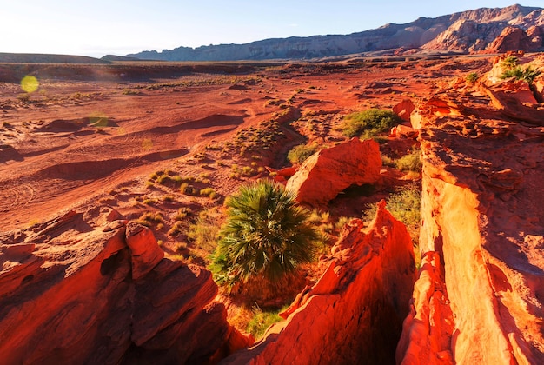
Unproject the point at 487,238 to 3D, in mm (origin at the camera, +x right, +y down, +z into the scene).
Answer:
(3097, 807, 4055)

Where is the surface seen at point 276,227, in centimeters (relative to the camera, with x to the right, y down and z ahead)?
(13, 123, 775)

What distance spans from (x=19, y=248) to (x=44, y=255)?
0.99ft

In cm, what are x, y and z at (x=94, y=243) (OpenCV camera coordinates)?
(-264, 91, 418)

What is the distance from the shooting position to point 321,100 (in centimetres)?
3900

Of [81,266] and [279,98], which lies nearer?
[81,266]

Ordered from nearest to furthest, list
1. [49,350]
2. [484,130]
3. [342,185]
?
[49,350]
[484,130]
[342,185]

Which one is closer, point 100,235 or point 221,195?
point 100,235

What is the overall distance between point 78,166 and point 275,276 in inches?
705

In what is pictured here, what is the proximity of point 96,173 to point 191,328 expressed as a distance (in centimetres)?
1748

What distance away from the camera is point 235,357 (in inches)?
150

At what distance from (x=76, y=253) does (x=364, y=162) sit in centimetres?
1125

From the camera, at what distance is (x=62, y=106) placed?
36.8 meters

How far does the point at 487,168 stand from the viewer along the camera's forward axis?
4.95m

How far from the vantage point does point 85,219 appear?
17.1 feet

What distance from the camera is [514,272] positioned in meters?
3.49

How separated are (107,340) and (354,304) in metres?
3.84

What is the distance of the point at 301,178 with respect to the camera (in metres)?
12.3

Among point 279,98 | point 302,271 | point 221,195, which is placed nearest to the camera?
point 302,271

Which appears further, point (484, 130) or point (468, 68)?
point (468, 68)

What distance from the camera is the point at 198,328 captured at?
4.63 metres

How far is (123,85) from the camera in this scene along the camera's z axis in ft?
194

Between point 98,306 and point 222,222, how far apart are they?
8.19 metres
